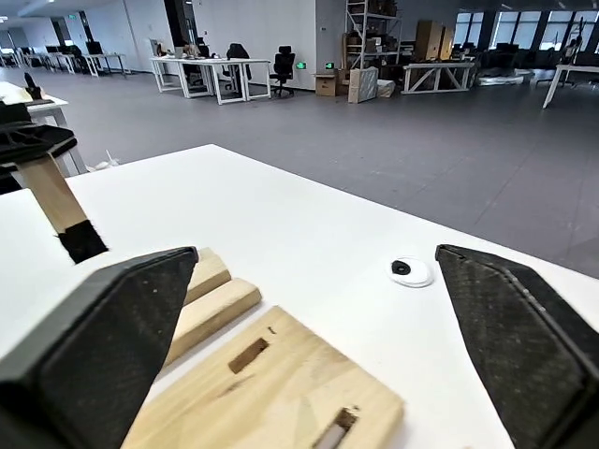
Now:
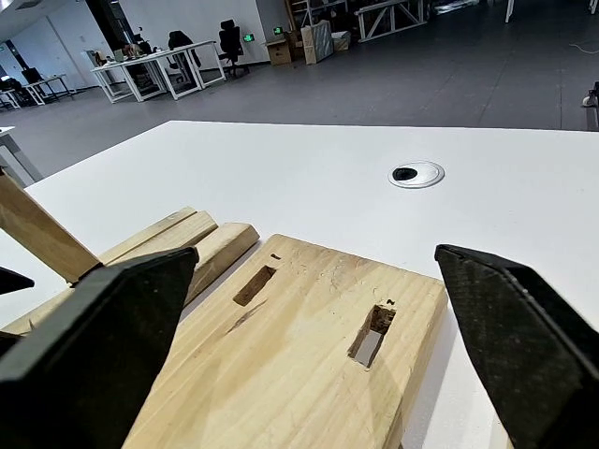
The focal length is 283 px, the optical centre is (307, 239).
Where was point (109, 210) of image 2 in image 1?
[138, 226]
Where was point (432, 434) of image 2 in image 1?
out of view
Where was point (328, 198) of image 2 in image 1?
[331, 274]
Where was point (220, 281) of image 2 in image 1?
[220, 333]
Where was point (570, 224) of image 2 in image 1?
hidden
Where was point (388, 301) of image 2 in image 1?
[354, 407]
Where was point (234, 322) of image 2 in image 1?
[224, 388]
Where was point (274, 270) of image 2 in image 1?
[267, 344]
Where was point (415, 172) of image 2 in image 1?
[409, 269]
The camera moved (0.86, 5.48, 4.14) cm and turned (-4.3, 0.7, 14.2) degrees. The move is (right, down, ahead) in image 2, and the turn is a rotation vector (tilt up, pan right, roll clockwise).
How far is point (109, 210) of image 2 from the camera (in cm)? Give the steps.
Match in image 1: (138, 226)
Lens distortion: small
Without the rotation = (138, 226) rotated by (4.3, -0.7, -14.2) degrees = (133, 247)
Disparity in y = 247 - 210 = 37 px
Pixels from centre = 247 - 239 = 8 px
Depth = (focal length * move down - pixels from centre * move ahead) / disparity = (283 * 5.48 - 8 * 4.14) / 37 = (1550.84 - 33.12) / 37 = 1517.72 / 37 = 41.0 cm
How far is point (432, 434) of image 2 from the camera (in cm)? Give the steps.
Match in image 1: out of view, so can't triangulate
Depth ~ 13.6 cm
